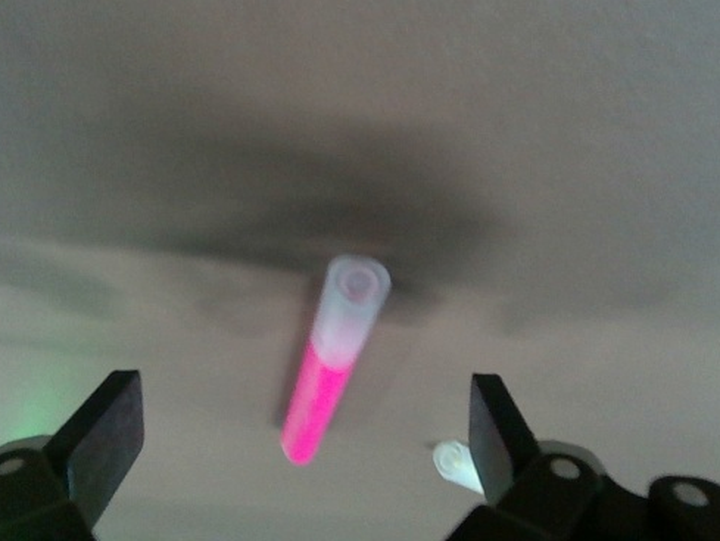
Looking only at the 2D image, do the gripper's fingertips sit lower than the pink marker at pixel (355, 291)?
Yes.
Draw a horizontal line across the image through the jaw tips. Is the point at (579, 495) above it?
No.
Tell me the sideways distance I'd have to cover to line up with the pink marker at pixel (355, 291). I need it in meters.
I'd say 0.014 m to the right.
